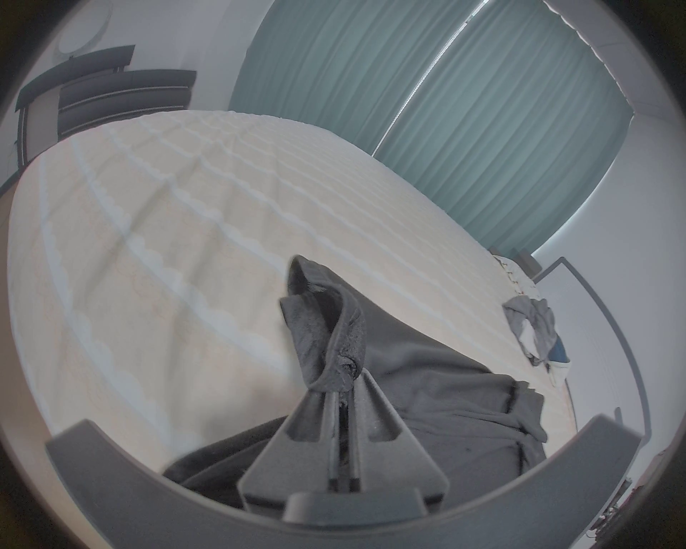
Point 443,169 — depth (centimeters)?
~121.9 centimeters.
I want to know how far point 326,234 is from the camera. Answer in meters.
~0.244 meters.
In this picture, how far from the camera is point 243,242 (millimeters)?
~168 millimeters.
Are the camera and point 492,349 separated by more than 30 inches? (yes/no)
No.
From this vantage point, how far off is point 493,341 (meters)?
~0.311 meters.
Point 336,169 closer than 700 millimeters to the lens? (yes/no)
Yes.
